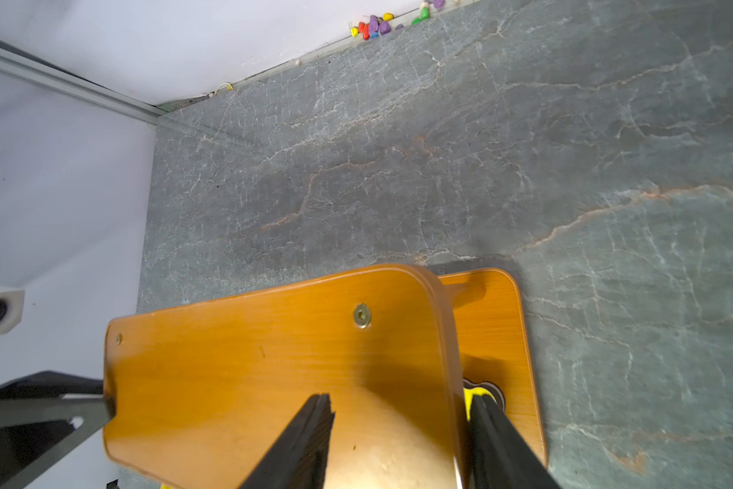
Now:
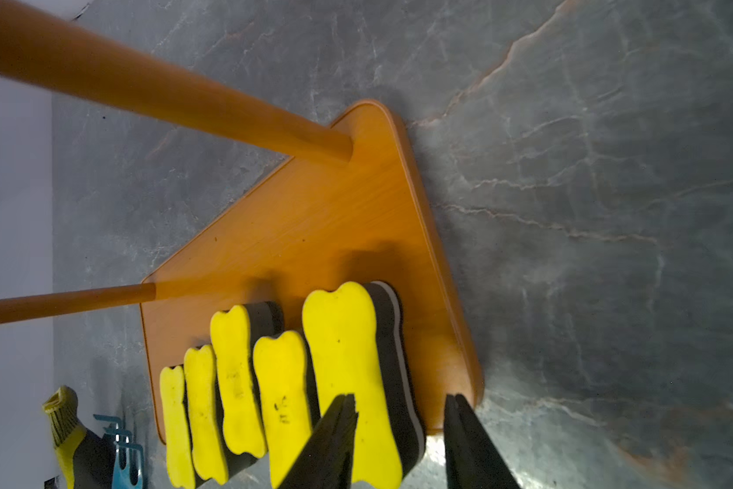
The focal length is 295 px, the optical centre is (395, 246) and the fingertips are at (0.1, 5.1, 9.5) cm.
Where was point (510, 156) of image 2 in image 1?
[552, 287]
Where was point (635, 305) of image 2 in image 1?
[618, 377]
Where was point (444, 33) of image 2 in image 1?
[513, 210]
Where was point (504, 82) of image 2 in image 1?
[549, 247]
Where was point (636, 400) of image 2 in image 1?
[619, 427]
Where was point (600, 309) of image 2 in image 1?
[600, 377]
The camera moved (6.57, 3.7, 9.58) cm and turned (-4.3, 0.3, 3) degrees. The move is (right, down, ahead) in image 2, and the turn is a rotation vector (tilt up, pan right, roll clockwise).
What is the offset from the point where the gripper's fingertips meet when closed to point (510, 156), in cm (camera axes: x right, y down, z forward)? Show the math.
Same point in image 1: (552, 287)
Lens distortion: small, but non-square pixels can throw off triangulation
Depth ≈ 11.1 cm
Right of the camera ≈ 4.3 cm
Down from the camera ≈ -3.2 cm
From the fingertips = (right, down, depth) − fingertips = (4.3, -3.2, 11.1) − (0.1, 5.1, 9.5) = (4.2, -8.3, 1.6) cm
Between the fingers? no
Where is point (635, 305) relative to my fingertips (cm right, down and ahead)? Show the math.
Same point in image 1: (618, 377)
Lens distortion: small, but non-square pixels can throw off triangulation
Depth ≈ 9.2 cm
Right of the camera = (x − centre x) × depth ÷ focal length = (635 − 395) × 9.2 ÷ 295 = 7.5 cm
Down from the camera = (y − centre y) × depth ÷ focal length = (305 − 246) × 9.2 ÷ 295 = 1.8 cm
From the fingertips = (right, down, depth) − fingertips = (7.5, 1.8, 9.2) − (0.1, 5.1, 9.5) = (7.4, -3.3, -0.3) cm
Between the fingers? no
